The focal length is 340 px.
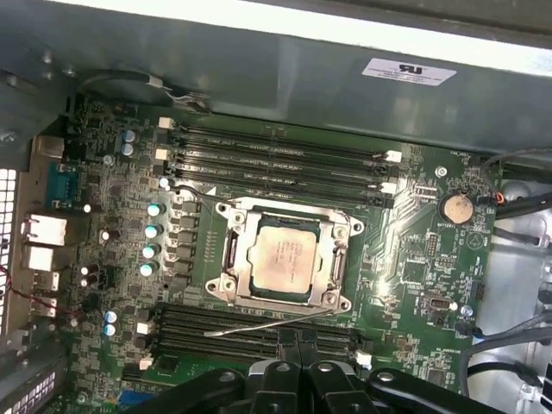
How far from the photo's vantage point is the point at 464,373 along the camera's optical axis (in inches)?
9.29

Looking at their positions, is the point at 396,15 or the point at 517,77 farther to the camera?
the point at 517,77

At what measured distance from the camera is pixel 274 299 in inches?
9.24

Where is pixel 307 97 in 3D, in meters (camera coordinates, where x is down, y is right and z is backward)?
(-0.058, 0.017, -0.174)

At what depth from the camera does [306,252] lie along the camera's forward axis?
0.23 metres

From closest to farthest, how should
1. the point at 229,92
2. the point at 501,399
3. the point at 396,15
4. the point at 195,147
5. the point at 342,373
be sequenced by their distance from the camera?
1. the point at 396,15
2. the point at 342,373
3. the point at 229,92
4. the point at 195,147
5. the point at 501,399

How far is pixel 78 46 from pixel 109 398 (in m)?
0.23

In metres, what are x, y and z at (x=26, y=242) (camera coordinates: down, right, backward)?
(0.020, -0.153, -0.209)

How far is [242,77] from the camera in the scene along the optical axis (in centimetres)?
16.4

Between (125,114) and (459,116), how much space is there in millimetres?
205

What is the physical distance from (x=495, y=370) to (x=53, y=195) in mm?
335

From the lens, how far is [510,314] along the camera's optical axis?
256mm

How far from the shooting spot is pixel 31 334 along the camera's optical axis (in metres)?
0.22

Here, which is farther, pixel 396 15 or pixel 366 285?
pixel 366 285

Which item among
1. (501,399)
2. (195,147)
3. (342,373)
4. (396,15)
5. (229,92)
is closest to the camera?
(396,15)

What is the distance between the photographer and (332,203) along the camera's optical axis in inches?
9.33

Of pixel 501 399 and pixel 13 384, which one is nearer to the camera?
pixel 13 384

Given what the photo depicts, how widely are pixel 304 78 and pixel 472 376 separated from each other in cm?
25.5

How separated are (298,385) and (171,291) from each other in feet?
0.52

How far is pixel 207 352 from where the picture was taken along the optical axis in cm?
23.9

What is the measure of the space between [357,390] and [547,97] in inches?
5.05

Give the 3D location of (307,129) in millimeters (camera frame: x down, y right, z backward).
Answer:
(-55, 23, -233)

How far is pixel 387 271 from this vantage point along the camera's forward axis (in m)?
0.24
